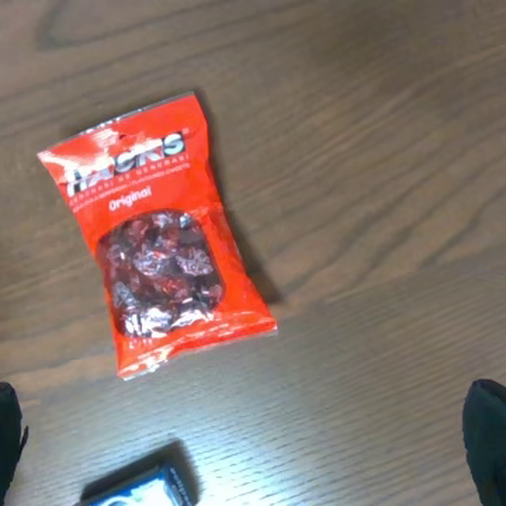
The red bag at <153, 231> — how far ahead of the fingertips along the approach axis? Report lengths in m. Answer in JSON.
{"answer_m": 0.200}
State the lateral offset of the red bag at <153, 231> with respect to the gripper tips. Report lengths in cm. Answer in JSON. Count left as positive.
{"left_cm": 5.3}
